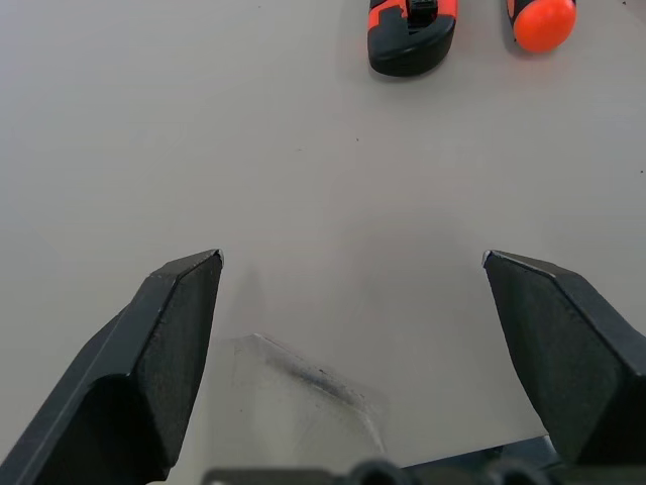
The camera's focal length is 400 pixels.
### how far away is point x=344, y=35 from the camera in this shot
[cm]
I'd estimate 18.5 centimeters.

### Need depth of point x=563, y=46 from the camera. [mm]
Approximately 168 millimeters.

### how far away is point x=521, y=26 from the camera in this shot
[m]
Close to 0.157 meters.

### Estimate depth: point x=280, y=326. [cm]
Point x=280, y=326 sits about 13.1 centimeters away.

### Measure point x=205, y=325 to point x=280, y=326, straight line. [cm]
Approximately 4.4 centimeters.

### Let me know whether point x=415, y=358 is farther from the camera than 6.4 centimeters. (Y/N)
Y.

